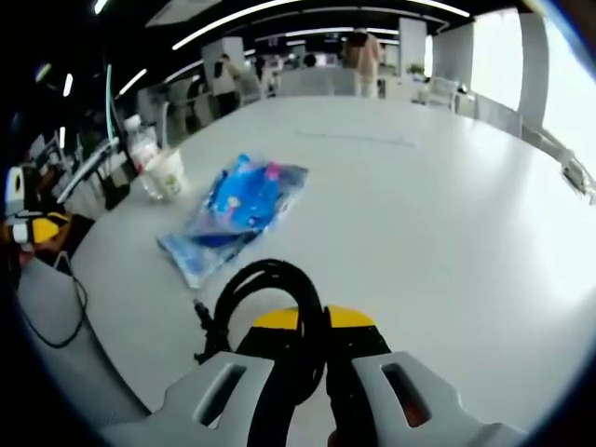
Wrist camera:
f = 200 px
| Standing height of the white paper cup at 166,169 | 80 millimeters. |
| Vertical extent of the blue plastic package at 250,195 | 47 millimeters. |
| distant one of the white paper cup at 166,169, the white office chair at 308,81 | The white office chair. |
